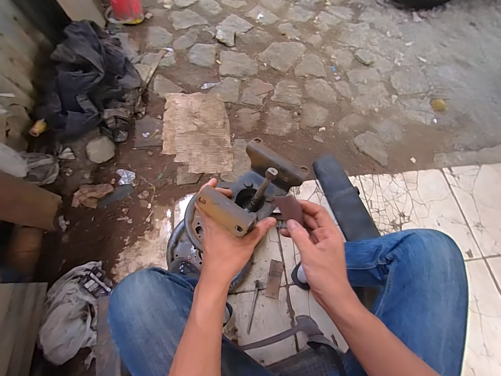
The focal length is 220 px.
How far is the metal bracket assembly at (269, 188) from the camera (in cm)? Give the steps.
Opposite edges: (216, 221), (281, 156)
Actual span: about 14.6 cm
Span in pixels = sqrt((281 - 216)^2 + (221 - 156)^2) = 92 px
Distance from the camera = focal length * actual span / span in pixels = 220 * 14.6 / 92 = 34.9 cm
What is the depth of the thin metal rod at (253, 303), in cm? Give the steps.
Opposite edges: (258, 280), (248, 334)
Actual span: about 19.4 cm
Span in pixels = sqrt((258 - 248)^2 + (334 - 280)^2) = 55 px
Distance from the camera = focal length * actual span / span in pixels = 220 * 19.4 / 55 = 77.6 cm
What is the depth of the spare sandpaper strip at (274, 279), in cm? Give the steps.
Opposite edges: (278, 260), (271, 298)
Actual span: about 14.2 cm
Span in pixels = sqrt((278 - 271)^2 + (298 - 260)^2) = 39 px
Distance from the camera = focal length * actual span / span in pixels = 220 * 14.2 / 39 = 80.1 cm
